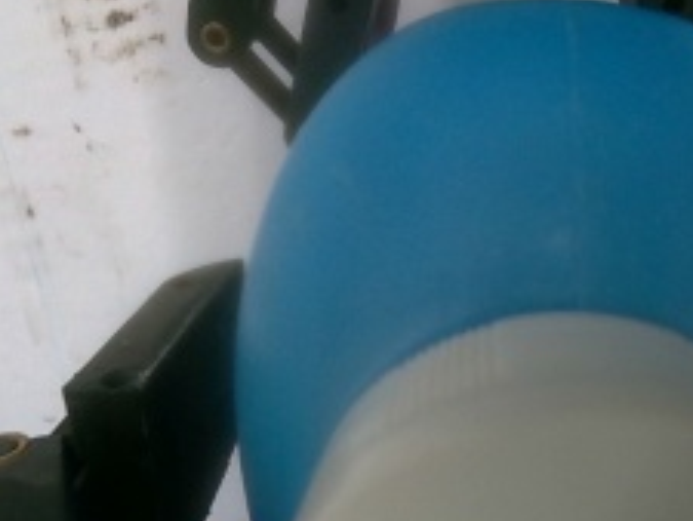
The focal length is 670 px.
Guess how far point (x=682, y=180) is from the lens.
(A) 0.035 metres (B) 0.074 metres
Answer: (B)
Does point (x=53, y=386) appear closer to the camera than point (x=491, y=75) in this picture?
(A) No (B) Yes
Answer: (A)
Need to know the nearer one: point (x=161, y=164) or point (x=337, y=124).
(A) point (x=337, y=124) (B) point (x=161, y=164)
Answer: (A)
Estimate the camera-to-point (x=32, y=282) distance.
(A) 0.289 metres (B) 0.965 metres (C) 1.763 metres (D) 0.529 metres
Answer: (A)
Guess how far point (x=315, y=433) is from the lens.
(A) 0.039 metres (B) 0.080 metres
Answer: (B)
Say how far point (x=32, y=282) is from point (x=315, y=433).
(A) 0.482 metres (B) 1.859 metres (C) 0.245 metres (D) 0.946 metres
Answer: (C)
